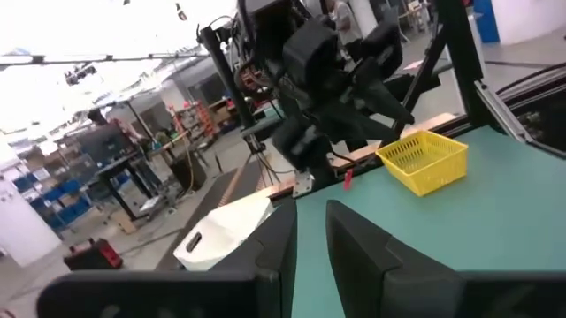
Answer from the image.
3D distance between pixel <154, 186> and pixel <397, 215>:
4.27 m
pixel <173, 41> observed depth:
4.35 m
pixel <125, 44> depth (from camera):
4.14 m
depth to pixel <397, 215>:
0.48 m
